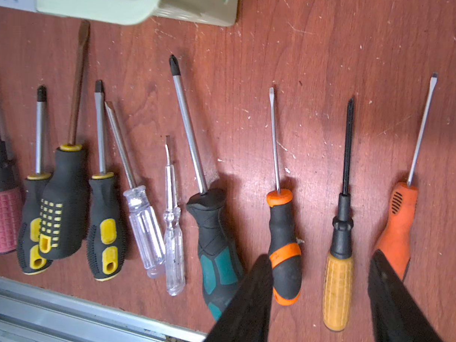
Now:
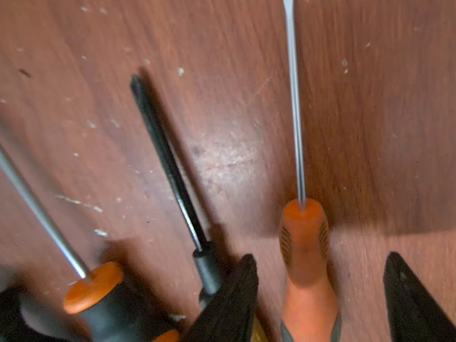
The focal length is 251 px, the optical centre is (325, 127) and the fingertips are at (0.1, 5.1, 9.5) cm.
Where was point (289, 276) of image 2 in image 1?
[392, 221]
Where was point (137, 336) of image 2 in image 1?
[289, 235]
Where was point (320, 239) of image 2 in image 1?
[413, 205]
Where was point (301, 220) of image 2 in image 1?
[409, 189]
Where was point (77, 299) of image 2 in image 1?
[274, 198]
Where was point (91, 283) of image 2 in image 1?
[279, 194]
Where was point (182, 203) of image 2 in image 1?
[346, 164]
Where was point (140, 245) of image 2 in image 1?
[304, 184]
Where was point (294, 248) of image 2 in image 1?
[403, 203]
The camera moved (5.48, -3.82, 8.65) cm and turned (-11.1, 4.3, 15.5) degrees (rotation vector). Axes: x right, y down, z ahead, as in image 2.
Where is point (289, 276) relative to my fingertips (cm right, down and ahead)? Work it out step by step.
Match in image 1: (392, 221)
Lens distortion: small
Without the rotation = (392, 221) rotated by (11.1, -4.3, -15.5) degrees = (385, 151)
Shift in y = 151 − 276 = -125 px
Pixels from centre = 151 − 127 = 24 px
Depth = (focal length × move down − pixels from centre × move ahead) ÷ shift = (251 × (-3.82) − 24 × 8.65) ÷ (-125) = (-958.82 − 207.6) ÷ (-125) = -1166.42 ÷ (-125) = 9.3 cm
Right of the camera ≈ -1.3 cm
Down from the camera ≈ 5.2 cm
From the fingertips = (right, down, depth) − fingertips = (-1.3, 5.2, 9.3) − (0.1, 5.1, 9.5) = (-1.4, 0.1, -0.2) cm
Between the fingers? yes
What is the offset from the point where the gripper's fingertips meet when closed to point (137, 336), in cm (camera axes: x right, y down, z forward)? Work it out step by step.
Match in image 1: (289, 235)
Lens distortion: small
Without the rotation = (289, 235) rotated by (11.1, -4.3, -15.5) degrees = (295, 190)
Shift in x = 295 − 137 = 158 px
Pixels from centre = 295 − 325 = -30 px
Depth = (focal length × move right − pixels from centre × move ahead) ÷ shift = (251 × 5.48 − (-30) × 8.65) ÷ 158 = (1375.48 − (-259.5)) ÷ 158 = 1634.98 ÷ 158 = 10.3 cm
Right of the camera ≈ -7.7 cm
Down from the camera ≈ 8.0 cm
From the fingertips = (right, down, depth) − fingertips = (-7.7, 8.0, 10.3) − (0.1, 5.1, 9.5) = (-7.8, 2.9, 0.8) cm
Between the fingers? no
